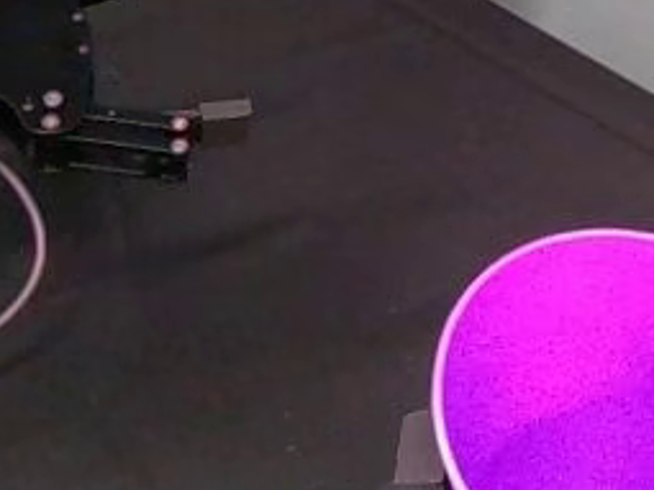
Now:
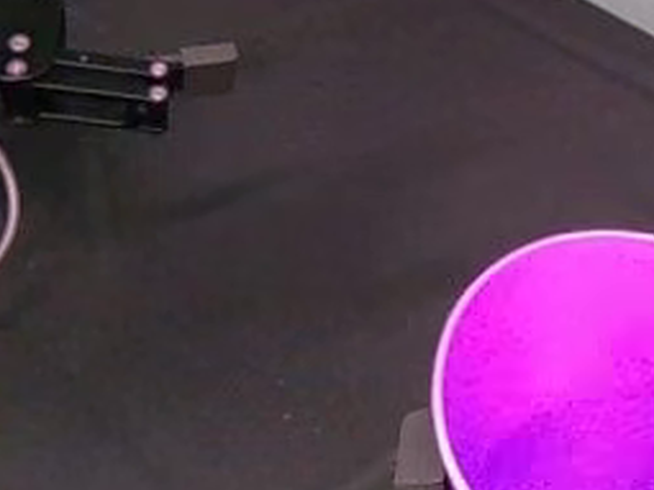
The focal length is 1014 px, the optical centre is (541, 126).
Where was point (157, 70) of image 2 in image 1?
[179, 124]
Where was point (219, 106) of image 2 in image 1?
[233, 155]
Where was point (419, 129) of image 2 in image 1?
[418, 175]
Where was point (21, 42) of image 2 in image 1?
[55, 98]
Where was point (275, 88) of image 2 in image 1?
[283, 135]
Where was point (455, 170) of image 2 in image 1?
[452, 215]
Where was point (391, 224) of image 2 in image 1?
[391, 266]
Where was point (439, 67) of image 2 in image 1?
[438, 116]
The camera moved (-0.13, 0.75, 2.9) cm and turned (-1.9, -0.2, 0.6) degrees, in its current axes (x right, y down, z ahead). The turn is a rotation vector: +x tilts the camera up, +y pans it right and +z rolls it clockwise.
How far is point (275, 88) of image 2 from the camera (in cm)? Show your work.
Same point in image 1: (283, 135)
Lens distortion: small
With the camera's turn undone = (283, 135) rotated by (1.9, 0.2, -0.6) degrees = (287, 104)
Parallax in y = 104 - 88 = 16 px
Pixels from centre = 104 - 126 = -22 px
Depth = (focal length × move down - pixels from centre × move ahead) / parallax = (1014 × 0.75 - (-22) × 2.9) / 16 = (760.5 - (-63.8)) / 16 = 824.3 / 16 = 51.5 cm
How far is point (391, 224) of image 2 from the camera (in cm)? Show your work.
Same point in image 1: (391, 266)
Lens distortion: small
With the camera's turn undone = (391, 266) rotated by (1.9, 0.2, -0.6) degrees = (397, 233)
Parallax in y = 233 - 224 = 9 px, too small to triangulate
Estimated depth ≈ 43.4 cm
